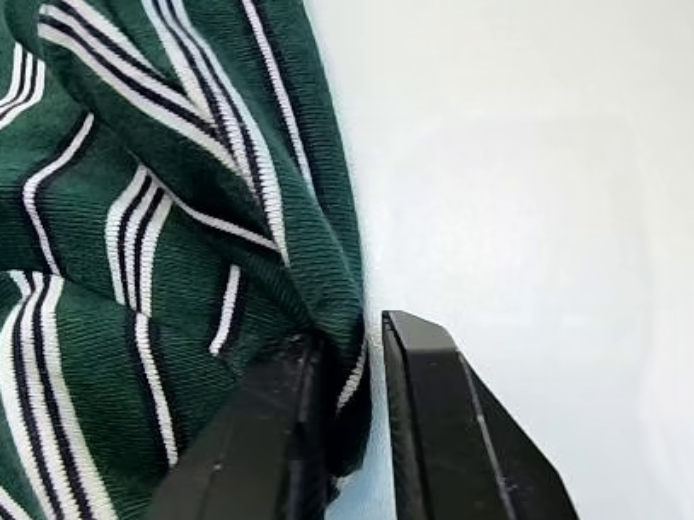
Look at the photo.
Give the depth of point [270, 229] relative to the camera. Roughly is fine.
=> It's about 4 in away.
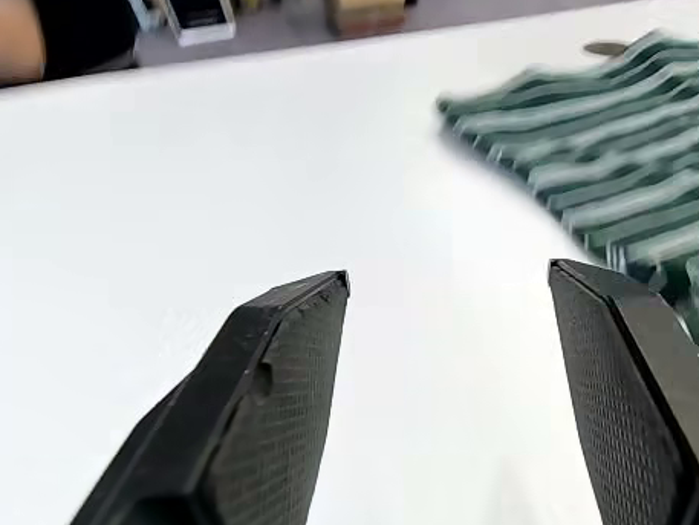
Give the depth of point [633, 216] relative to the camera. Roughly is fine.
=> It's about 10 in away.
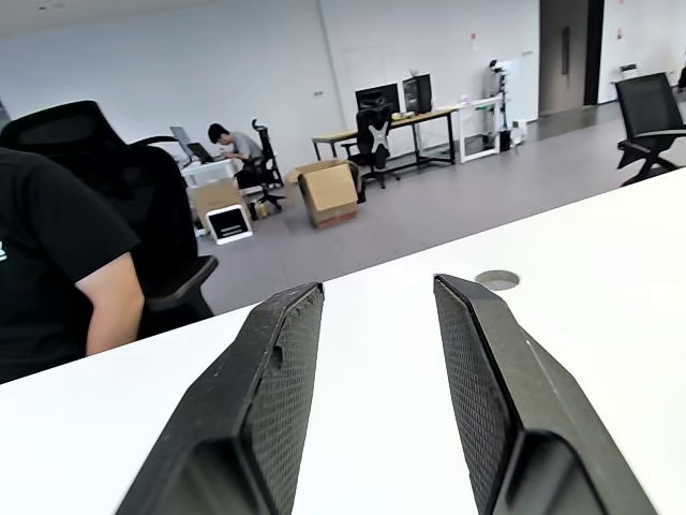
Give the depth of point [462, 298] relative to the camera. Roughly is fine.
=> It's about 3 in away.
